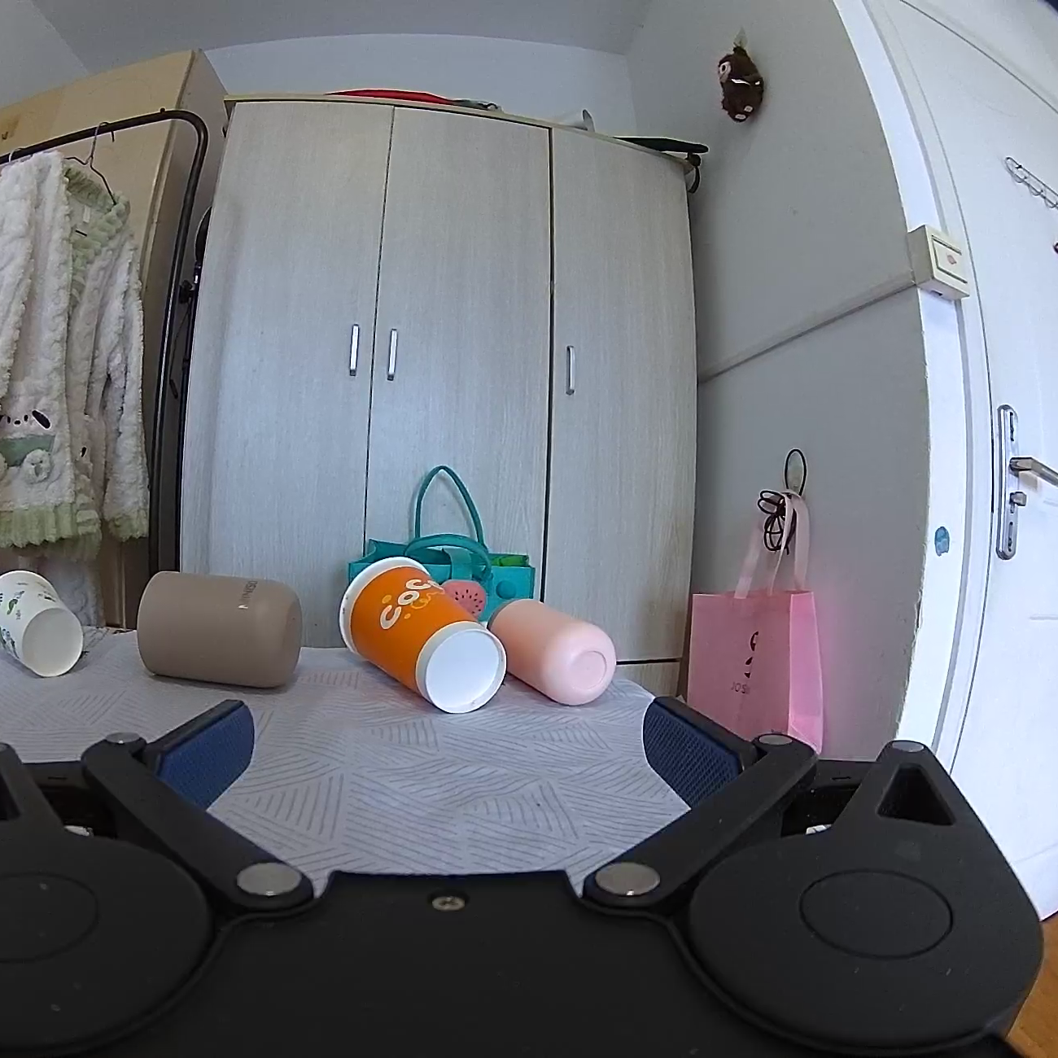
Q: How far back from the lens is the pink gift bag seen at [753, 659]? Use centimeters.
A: The camera sees the pink gift bag seen at [753, 659] at a depth of 91.0 centimeters.
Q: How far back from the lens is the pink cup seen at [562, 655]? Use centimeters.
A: The camera sees the pink cup seen at [562, 655] at a depth of 40.5 centimeters.
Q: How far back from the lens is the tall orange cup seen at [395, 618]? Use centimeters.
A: The camera sees the tall orange cup seen at [395, 618] at a depth of 42.4 centimeters.
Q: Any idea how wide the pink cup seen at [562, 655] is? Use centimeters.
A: The estimated width of the pink cup seen at [562, 655] is 5.6 centimeters.
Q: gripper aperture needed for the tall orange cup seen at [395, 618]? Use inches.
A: The tall orange cup seen at [395, 618] is roughly 2.7 inches across.
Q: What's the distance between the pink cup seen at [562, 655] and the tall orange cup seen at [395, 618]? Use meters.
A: The distance separating the pink cup seen at [562, 655] and the tall orange cup seen at [395, 618] is roughly 0.118 meters.
